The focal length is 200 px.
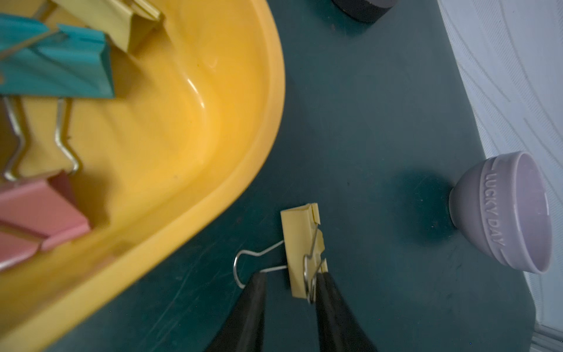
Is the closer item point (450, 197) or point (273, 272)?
point (273, 272)

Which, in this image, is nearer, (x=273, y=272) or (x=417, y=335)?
(x=273, y=272)

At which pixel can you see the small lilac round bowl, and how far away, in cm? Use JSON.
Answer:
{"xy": [502, 213], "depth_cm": 18.8}

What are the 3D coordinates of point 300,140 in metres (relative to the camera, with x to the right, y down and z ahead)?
(0.012, -0.024, 0.158)

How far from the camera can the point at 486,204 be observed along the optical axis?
19.7cm

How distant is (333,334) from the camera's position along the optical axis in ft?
0.21

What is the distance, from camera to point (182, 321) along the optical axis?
4.05 inches

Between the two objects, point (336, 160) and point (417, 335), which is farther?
point (417, 335)

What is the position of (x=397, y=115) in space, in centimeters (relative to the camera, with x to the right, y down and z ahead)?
(13.2, -6.3, 23.3)

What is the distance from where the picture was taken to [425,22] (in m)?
0.31

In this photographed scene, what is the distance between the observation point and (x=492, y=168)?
0.697 feet

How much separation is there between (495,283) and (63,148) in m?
0.51

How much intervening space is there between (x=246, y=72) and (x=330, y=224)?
0.405 feet

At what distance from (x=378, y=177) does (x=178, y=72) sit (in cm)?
18.8

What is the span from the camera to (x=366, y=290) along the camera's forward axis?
172 millimetres

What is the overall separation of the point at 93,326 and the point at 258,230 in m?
0.09

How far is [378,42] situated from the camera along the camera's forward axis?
0.762 feet

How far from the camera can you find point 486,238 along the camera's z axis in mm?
197
